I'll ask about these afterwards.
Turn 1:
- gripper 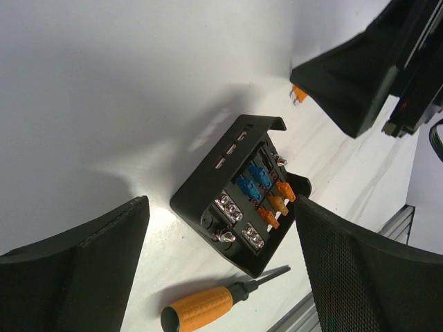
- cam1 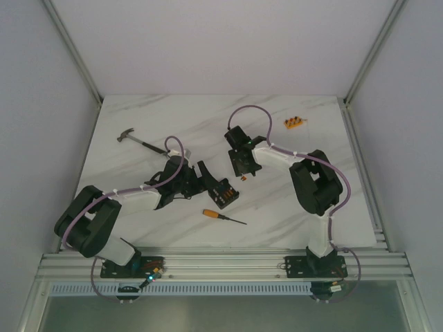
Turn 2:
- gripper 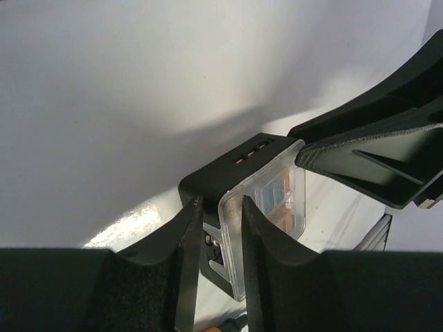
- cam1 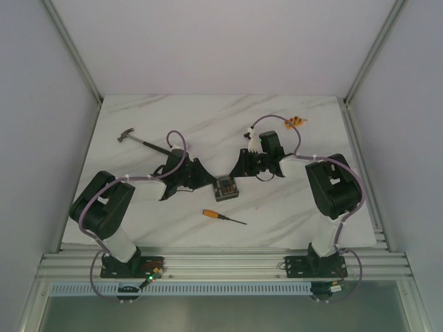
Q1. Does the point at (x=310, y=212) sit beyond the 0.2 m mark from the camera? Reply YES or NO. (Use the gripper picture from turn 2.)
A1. YES.

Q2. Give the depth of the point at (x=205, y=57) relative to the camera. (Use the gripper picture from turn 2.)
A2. Roughly 0.153 m.

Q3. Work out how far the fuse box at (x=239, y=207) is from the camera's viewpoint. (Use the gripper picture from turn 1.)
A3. Roughly 0.176 m.

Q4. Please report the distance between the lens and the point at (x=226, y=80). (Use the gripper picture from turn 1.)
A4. Roughly 0.181 m.

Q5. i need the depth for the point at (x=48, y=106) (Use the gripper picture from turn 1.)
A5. Roughly 0.118 m.

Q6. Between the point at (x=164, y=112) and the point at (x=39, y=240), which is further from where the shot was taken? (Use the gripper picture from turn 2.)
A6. The point at (x=164, y=112).

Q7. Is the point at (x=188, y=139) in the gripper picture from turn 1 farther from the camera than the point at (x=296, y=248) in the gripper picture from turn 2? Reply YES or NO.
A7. YES.

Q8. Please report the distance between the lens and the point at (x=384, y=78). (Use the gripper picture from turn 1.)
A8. Roughly 0.154 m.

